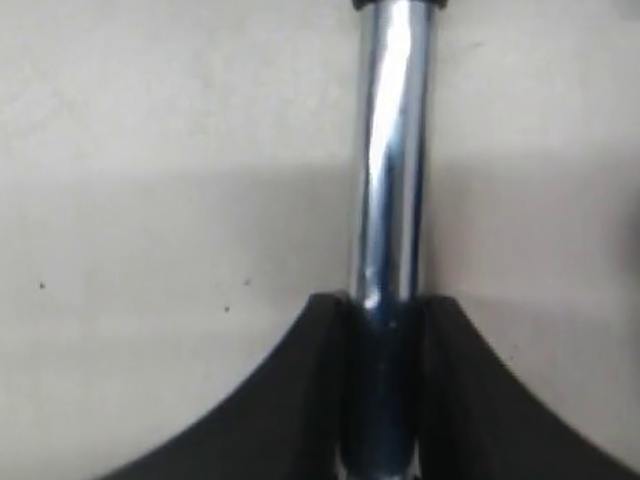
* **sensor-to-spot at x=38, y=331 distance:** 5.4 inches
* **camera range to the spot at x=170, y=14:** 5.1 inches
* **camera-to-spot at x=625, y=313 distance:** 5.1 inches
